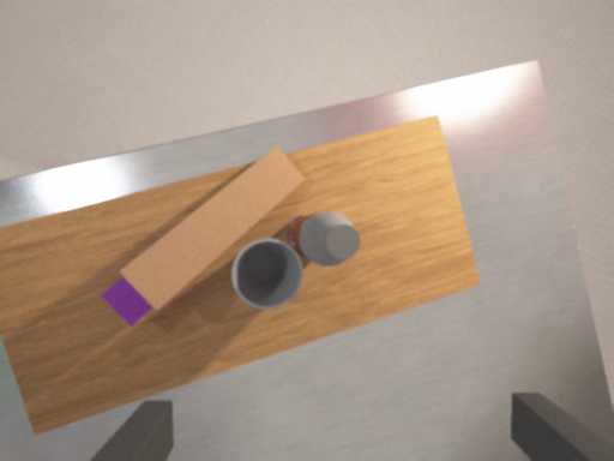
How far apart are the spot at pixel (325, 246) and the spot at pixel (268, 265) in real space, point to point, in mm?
170 mm
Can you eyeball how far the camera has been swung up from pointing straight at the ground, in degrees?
10 degrees
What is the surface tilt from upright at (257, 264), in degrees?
90 degrees
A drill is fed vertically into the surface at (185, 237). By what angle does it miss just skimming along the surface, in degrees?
72 degrees
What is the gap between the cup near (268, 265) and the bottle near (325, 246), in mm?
6 mm
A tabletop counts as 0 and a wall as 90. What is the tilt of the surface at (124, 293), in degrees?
0 degrees
